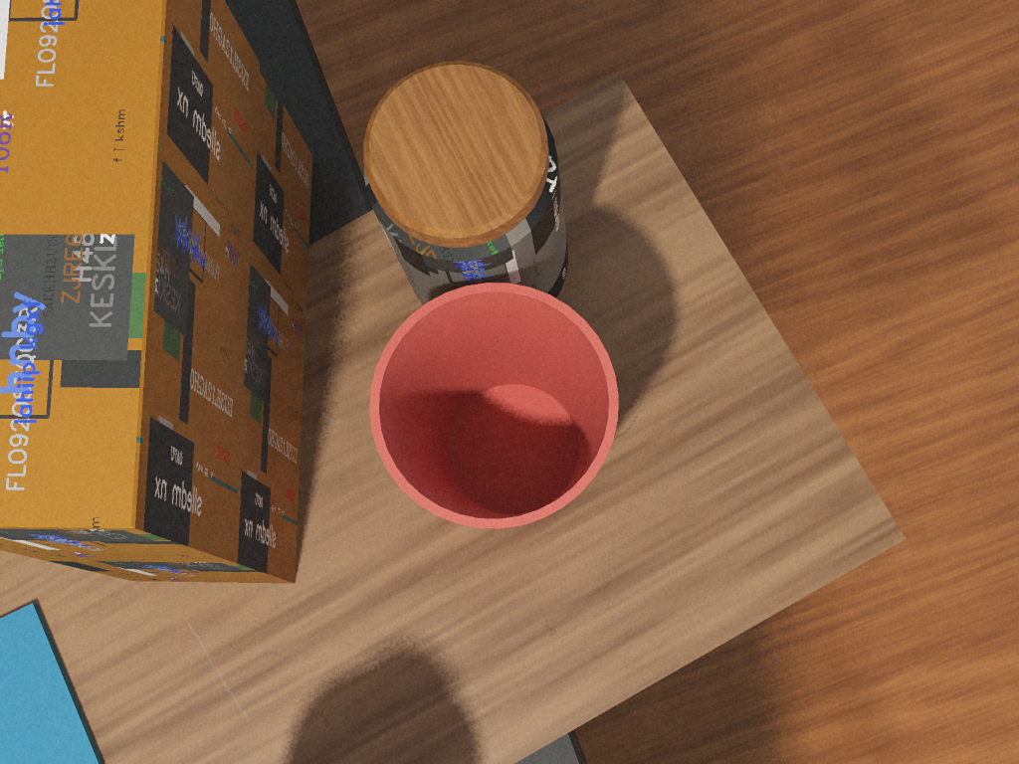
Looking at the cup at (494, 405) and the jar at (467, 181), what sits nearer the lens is the jar.
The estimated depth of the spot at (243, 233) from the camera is 534 millimetres.
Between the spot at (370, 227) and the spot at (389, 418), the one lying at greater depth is the spot at (370, 227).
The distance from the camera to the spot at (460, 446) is 625 millimetres.
